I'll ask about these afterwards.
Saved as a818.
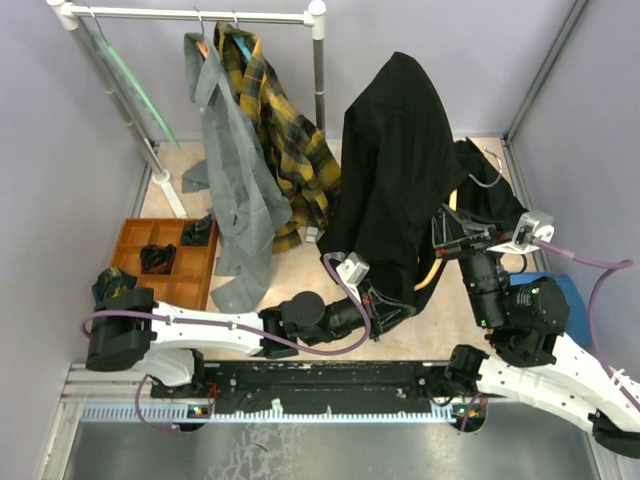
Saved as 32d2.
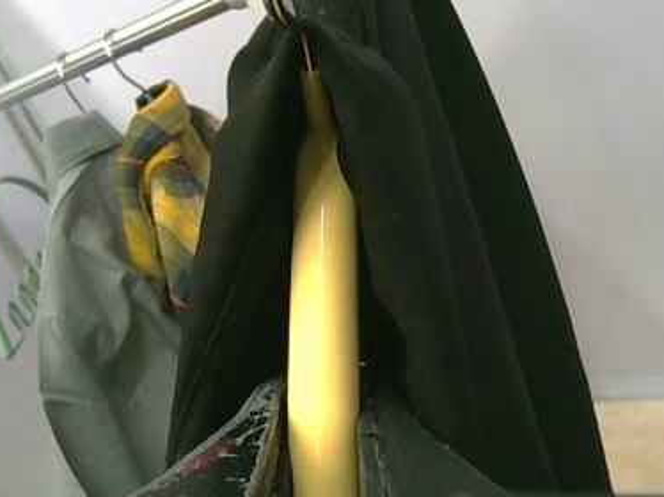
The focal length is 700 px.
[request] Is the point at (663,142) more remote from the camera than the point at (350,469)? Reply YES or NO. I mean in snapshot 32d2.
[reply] YES
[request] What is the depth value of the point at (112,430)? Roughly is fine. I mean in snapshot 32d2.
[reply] approximately 47 cm
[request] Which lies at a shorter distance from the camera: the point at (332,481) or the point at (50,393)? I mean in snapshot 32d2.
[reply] the point at (332,481)
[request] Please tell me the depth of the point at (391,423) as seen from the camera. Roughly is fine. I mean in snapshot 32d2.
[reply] approximately 11 cm
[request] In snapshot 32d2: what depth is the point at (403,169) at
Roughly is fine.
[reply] approximately 12 cm
